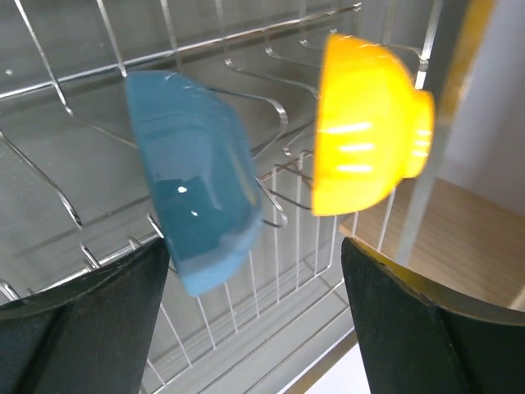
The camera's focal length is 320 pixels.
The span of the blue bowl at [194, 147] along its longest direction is 9.8 centimeters.
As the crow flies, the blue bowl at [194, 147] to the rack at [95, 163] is 9.9 centimeters.
